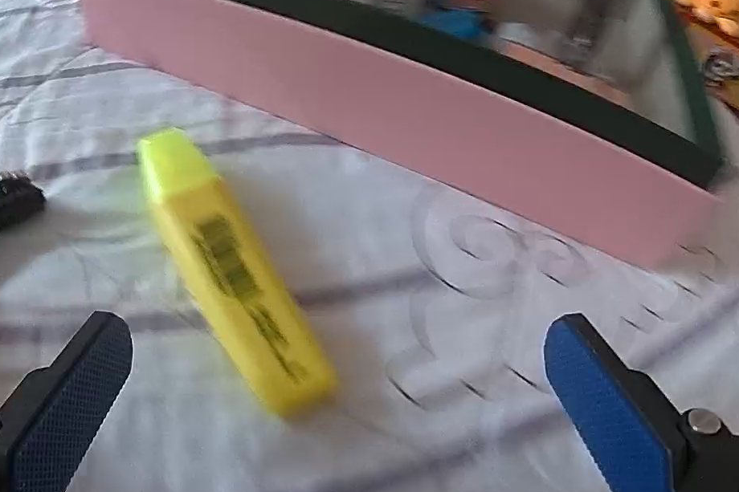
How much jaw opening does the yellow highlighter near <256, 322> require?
~1.0 inches
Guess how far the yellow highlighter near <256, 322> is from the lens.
~5.1 inches
